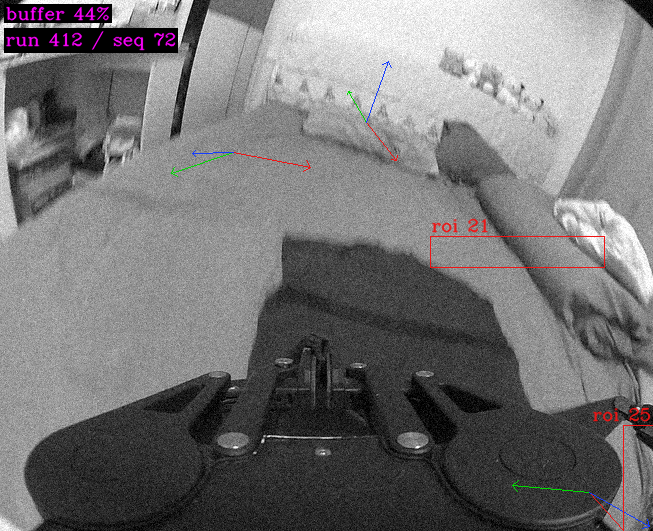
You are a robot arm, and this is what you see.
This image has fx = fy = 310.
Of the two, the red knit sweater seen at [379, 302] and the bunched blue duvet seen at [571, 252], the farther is the bunched blue duvet.
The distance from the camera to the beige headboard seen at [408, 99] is 142.6 cm.
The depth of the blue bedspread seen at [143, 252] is 39.3 cm.
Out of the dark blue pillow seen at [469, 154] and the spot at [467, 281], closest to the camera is the spot at [467, 281].
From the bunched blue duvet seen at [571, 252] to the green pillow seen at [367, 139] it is 96.9 cm.
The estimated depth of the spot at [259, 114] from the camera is 120.3 cm.
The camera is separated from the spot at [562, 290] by 66.3 cm.
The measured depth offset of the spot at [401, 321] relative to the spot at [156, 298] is 11.4 cm.
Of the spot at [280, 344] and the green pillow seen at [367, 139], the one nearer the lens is the spot at [280, 344].
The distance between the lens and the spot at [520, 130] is 141.0 cm.
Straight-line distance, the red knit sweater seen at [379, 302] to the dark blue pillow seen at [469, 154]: 139.4 cm.
